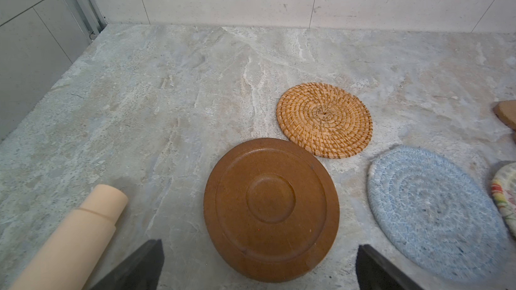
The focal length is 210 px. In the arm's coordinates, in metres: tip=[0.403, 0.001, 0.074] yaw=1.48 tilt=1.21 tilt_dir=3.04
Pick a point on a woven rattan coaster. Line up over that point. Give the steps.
Woven rattan coaster: at (324, 118)
Spot straight below the gripper: (256, 280)
Error right in the image ≈ 0.075 m
Error up in the image ≈ 0.141 m
Image right, in the arm's axes = (cos(yaw), sin(yaw)) = (cos(1.48), sin(1.48)) = (0.091, 0.996)
Image up, in the arm's axes = (-sin(yaw), cos(yaw)) = (-0.996, 0.091)
Move = error right × image right + error up × image up = 0.075 × (0.091, 0.996) + 0.141 × (-0.996, 0.091) = (-0.134, 0.088) m
New position = tip + move = (0.403, 0.001) + (-0.134, 0.088) = (0.269, 0.089) m
Length of the move = √((-0.134)² + 0.088²) = 0.160 m
Already lined up (within 0.02 m)? 0.160 ≥ 0.02, so no
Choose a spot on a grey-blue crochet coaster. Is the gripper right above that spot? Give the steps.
Grey-blue crochet coaster: at (438, 217)
Spot straight below the gripper: (256, 280)
Error right in the image ≈ 0.147 m
Error up in the image ≈ 0.038 m
Image right, in the arm's axes = (cos(yaw), sin(yaw)) = (cos(1.48), sin(1.48)) = (0.091, 0.996)
Image up, in the arm's axes = (-sin(yaw), cos(yaw)) = (-0.996, 0.091)
Move = error right × image right + error up × image up = 0.147 × (0.091, 0.996) + 0.038 × (-0.996, 0.091) = (-0.024, 0.150) m
New position = tip + move = (0.403, 0.001) + (-0.024, 0.150) = (0.379, 0.151) m
Length of the move = √((-0.024)² + 0.150²) = 0.152 m
Lined up (within 0.02 m)? 0.152 ≥ 0.02, so no
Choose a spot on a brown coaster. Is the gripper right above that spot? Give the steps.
Brown coaster: at (271, 205)
Spot straight below the gripper: (256, 280)
Error right in the image ≈ 0.012 m
Error up in the image ≈ 0.047 m
Image right, in the arm's axes = (cos(yaw), sin(yaw)) = (cos(1.48), sin(1.48)) = (0.091, 0.996)
Image up, in the arm's axes = (-sin(yaw), cos(yaw)) = (-0.996, 0.091)
Move = error right × image right + error up × image up = 0.012 × (0.091, 0.996) + 0.047 × (-0.996, 0.091) = (-0.046, 0.016) m
New position = tip + move = (0.403, 0.001) + (-0.046, 0.016) = (0.357, 0.017) m
Length of the move = √((-0.046)² + 0.016²) = 0.049 m
Lined up (within 0.02 m)? 0.049 ≥ 0.02, so no
